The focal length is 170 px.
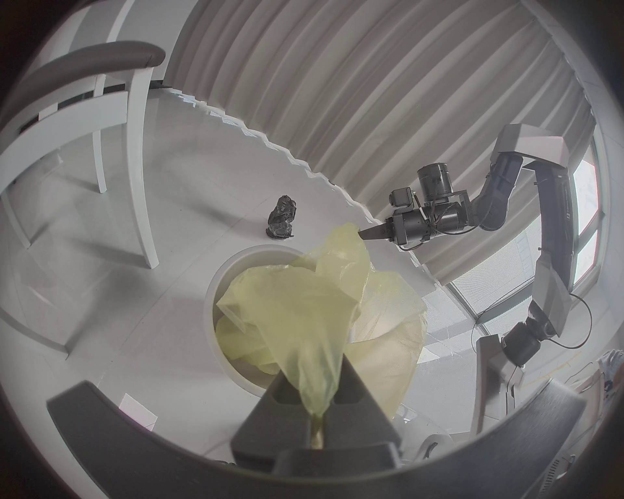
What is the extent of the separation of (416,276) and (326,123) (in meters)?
1.32

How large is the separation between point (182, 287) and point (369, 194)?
1.25 meters

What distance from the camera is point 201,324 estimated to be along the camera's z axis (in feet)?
1.11

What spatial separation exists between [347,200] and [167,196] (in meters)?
1.14

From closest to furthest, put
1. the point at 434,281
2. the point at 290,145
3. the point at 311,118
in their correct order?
the point at 311,118 → the point at 290,145 → the point at 434,281

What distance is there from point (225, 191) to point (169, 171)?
0.26 meters

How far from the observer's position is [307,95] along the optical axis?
2.852 feet

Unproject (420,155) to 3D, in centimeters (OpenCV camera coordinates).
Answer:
(73.2, -64.2, 92.5)

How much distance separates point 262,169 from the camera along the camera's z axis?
0.87 meters

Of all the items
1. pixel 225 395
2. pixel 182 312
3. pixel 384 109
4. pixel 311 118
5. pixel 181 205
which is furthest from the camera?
pixel 311 118

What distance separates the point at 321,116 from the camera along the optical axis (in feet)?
3.02

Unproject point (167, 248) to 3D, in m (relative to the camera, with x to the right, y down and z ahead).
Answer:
(-0.405, -0.006, 0.383)

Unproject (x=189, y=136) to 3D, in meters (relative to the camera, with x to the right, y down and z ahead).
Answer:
(-0.687, -0.637, 0.702)

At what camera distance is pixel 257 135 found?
1.13 metres

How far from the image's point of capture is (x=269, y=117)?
105.0 centimetres

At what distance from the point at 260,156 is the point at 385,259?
3.464 ft

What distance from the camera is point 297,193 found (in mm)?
918

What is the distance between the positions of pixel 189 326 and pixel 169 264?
0.17 m

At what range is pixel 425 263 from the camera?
4.634ft

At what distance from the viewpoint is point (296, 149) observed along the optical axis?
1123 mm

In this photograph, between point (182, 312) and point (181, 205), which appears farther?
point (181, 205)

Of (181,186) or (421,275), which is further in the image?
(421,275)
